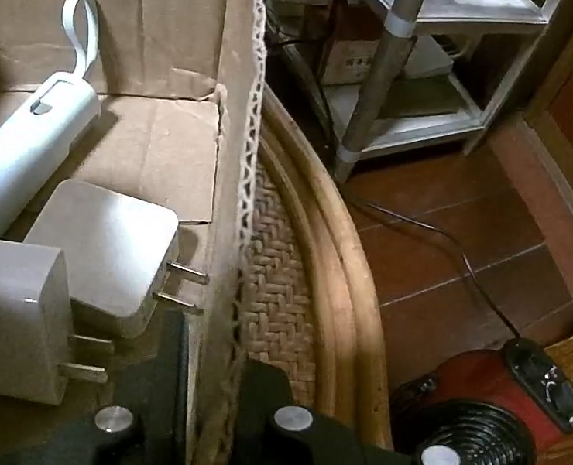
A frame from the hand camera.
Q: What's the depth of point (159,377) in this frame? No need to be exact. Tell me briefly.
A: Somewhere near 9 cm.
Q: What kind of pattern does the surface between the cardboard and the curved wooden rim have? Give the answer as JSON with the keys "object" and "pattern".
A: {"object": "surface inside the curved wooden rim", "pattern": "woven"}
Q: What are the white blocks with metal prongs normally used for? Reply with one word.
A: Charging
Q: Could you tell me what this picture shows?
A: An open cardboard box holding white plug adapters and a white device with a strap sits on a woven surface with a curved wooden rim, above a brown tiled floor with a metal rack and a red and black object with a cord.
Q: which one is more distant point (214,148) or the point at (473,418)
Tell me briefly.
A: Farther: the point at (473,418)
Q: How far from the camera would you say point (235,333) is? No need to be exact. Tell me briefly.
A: Approximately 8 cm.
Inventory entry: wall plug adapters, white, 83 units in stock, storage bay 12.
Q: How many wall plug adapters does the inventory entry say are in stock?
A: The entry lists 83 units in stock.
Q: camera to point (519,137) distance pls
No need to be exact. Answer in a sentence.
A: The camera is 97 cm from point (519,137).
